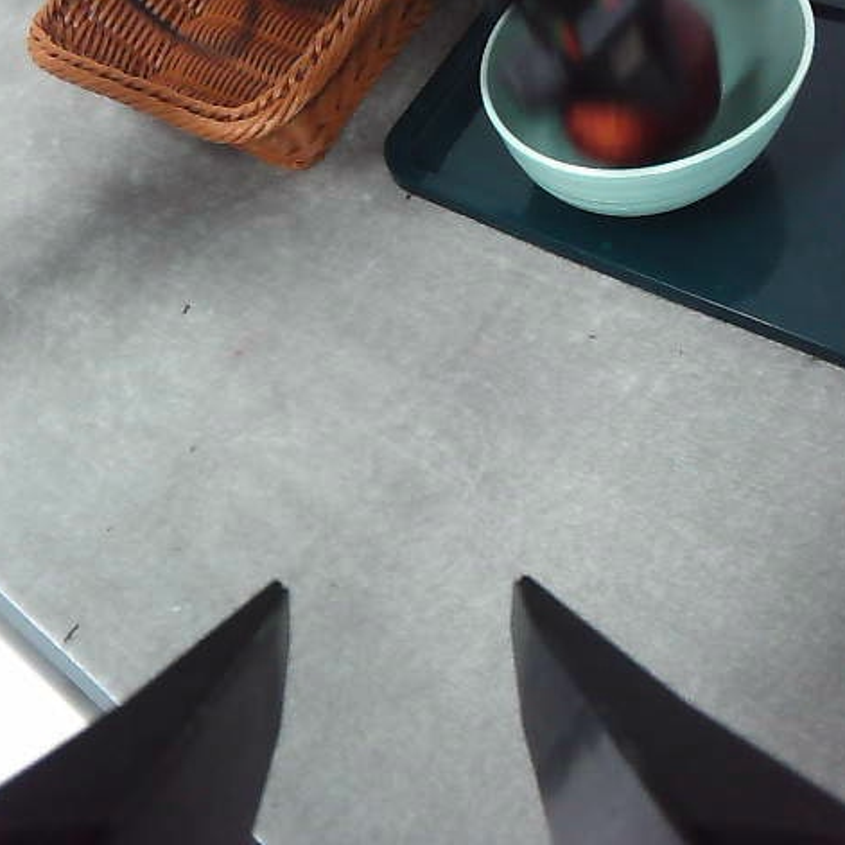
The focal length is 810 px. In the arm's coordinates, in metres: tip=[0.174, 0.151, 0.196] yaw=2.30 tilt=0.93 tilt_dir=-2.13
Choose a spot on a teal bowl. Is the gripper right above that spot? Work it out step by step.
Teal bowl: pixel (763, 20)
Going straight down, the gripper lands at: (577, 746)
Error right in the image ≈ 0.102 m
Error up in the image ≈ 0.248 m
Image right, in the arm's axes = (cos(yaw), sin(yaw)) = (cos(2.30), sin(2.30)) = (-0.666, 0.746)
Image up, in the arm's axes = (-sin(yaw), cos(yaw)) = (-0.746, -0.666)
Move = error right · image right + error up · image up = 0.102 · (-0.666, 0.746) + 0.248 · (-0.746, -0.666) = (-0.253, -0.089) m
New position = tip + move = (0.174, 0.151) + (-0.253, -0.089) = (-0.079, 0.062) m
Distance to move = √((-0.253)² + (-0.089)²) = 0.268 m
Lined up (within 0.02 m)? 0.268 ≥ 0.02, so no
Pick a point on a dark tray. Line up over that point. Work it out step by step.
Dark tray: pixel (826, 252)
Going straight down, the gripper lands at: (577, 746)
Error right in the image ≈ 0.111 m
Error up in the image ≈ 0.171 m
Image right, in the arm's axes = (cos(yaw), sin(yaw)) = (cos(2.30), sin(2.30)) = (-0.666, 0.746)
Image up, in the arm's axes = (-sin(yaw), cos(yaw)) = (-0.746, -0.666)
Move = error right · image right + error up · image up = 0.111 · (-0.666, 0.746) + 0.171 · (-0.746, -0.666) = (-0.201, -0.031) m
New position = tip + move = (0.174, 0.151) + (-0.201, -0.031) = (-0.027, 0.120) m
Distance to move = √((-0.201)² + (-0.031)²) = 0.203 m
Already lined up (within 0.02 m)? 0.203 ≥ 0.02, so no
